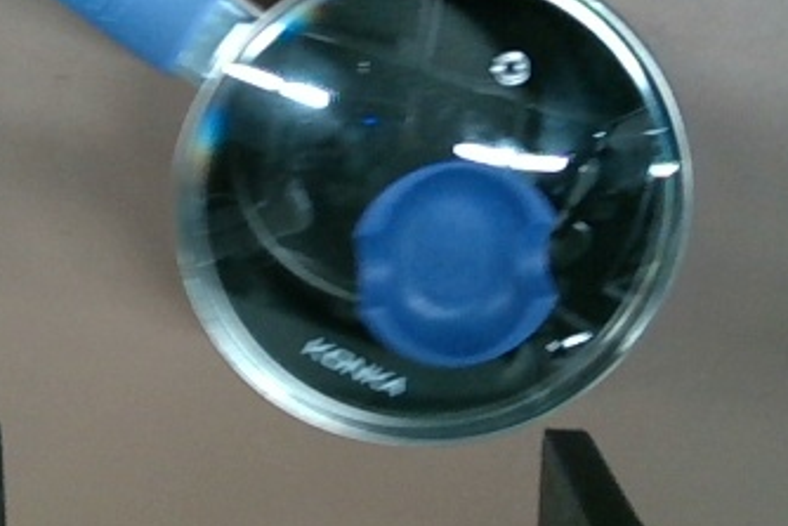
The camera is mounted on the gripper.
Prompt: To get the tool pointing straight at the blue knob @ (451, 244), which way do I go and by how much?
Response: About 4.4 cm right and 2.4 cm up.

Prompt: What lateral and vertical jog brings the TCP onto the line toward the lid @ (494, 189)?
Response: Move 5.5 cm right and 3.9 cm up.

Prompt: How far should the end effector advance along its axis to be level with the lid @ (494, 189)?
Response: 9.3 cm from the fingertips.

